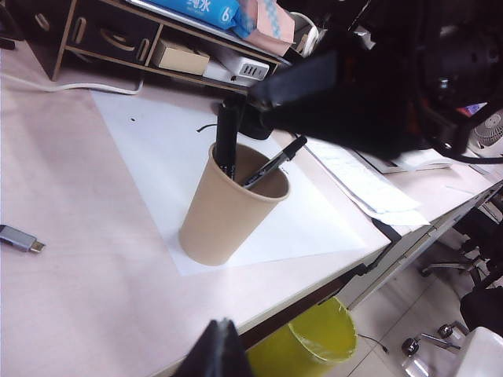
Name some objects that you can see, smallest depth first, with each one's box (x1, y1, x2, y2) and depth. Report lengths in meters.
grey USB-C connector: [0, 225, 45, 253], 0.237 m
brown paper cup: [178, 145, 289, 265], 0.282 m
white paper sheet: [93, 92, 365, 275], 0.434 m
small cardboard box: [152, 39, 209, 75], 0.498 m
pink tissue pack: [239, 0, 295, 56], 0.568 m
white power strip: [203, 59, 257, 87], 0.585 m
white paper sheet: [307, 139, 420, 214], 0.699 m
yellow trash bin: [248, 298, 357, 377], 1.188 m
office chair: [402, 260, 503, 357], 1.314 m
office chair: [420, 209, 503, 285], 2.053 m

